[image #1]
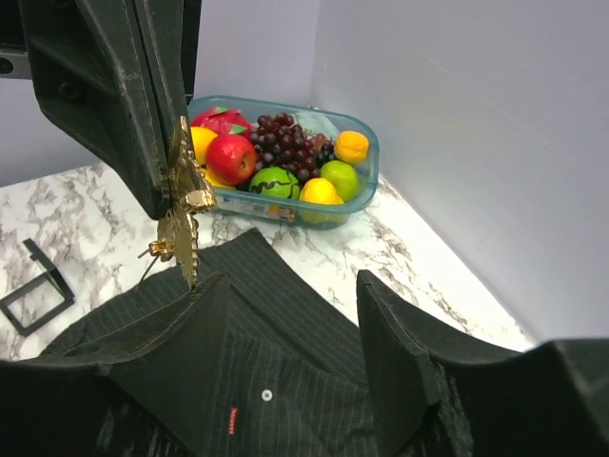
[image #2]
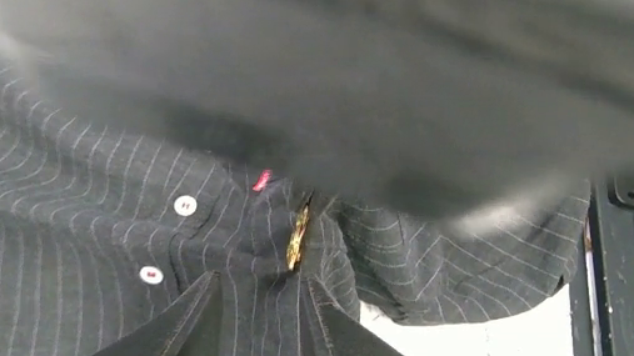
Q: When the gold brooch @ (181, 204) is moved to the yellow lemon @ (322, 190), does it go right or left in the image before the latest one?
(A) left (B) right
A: B
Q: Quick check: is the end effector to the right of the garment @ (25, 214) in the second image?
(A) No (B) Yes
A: B
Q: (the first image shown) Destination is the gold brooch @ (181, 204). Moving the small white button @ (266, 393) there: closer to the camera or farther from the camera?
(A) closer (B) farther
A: A
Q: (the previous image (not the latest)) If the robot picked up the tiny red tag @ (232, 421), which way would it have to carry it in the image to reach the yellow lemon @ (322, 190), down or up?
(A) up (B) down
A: A
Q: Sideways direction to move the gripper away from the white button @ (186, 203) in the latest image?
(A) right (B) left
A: A
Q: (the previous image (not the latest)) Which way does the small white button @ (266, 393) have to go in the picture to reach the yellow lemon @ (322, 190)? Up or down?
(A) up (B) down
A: A
